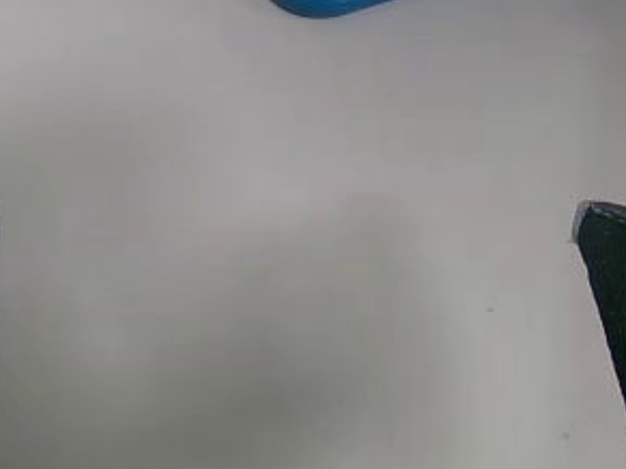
Prompt: what depth is the point at [362, 285] at
a: 0.164 meters b: 0.357 meters
Response: a

Prompt: Find the distance between the point at [263, 199] and the camera.
a: 0.089 meters b: 0.342 meters c: 0.045 meters d: 0.174 meters
Response: d

Prompt: Identify whichever of the point at [599, 149] and the point at [140, 403] lies farther from the camera.
a: the point at [599, 149] b: the point at [140, 403]
Response: a

Prompt: I want to know how far the point at [263, 199] is from the point at [140, 403].
a: 0.098 meters b: 0.049 meters
Response: b

Prompt: how far is the point at [349, 282] from the point at [276, 308] in real life
a: 0.027 meters b: 0.015 meters
Response: b

Prompt: Give me the depth of the point at [349, 282].
a: 0.164 meters b: 0.019 meters c: 0.039 meters d: 0.080 meters
Response: a

